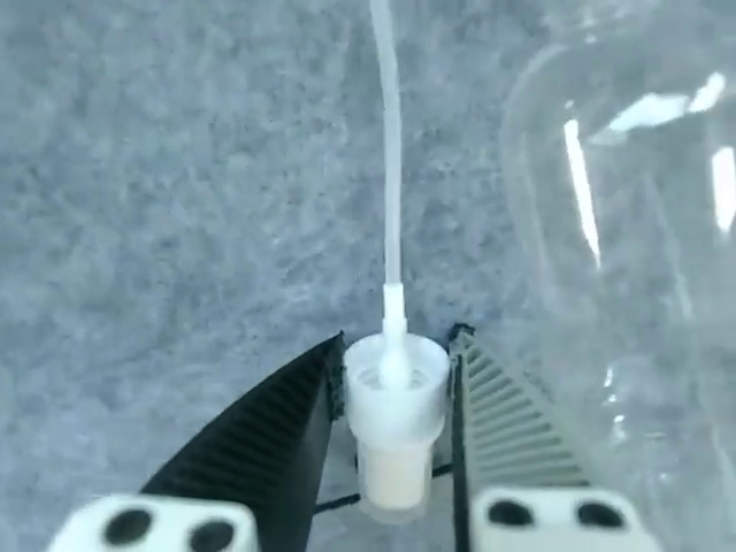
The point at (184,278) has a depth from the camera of 12.2 cm.
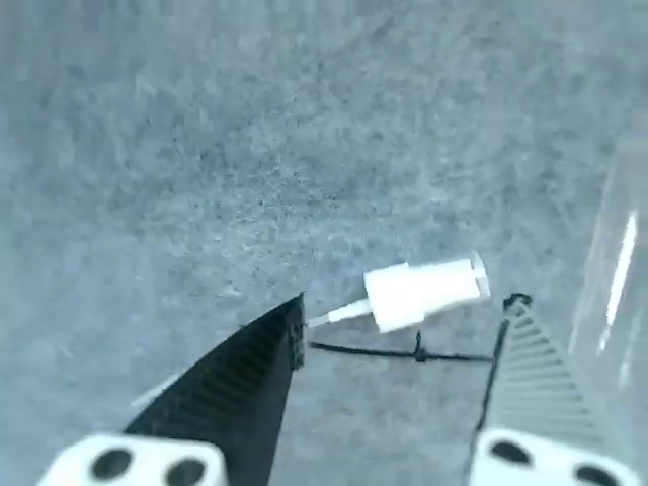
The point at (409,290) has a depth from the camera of 17.8 cm.
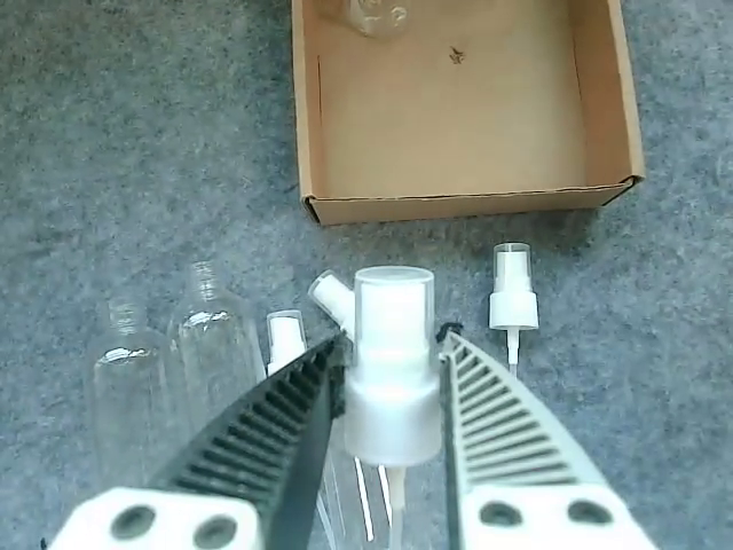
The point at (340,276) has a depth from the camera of 27.0 cm.
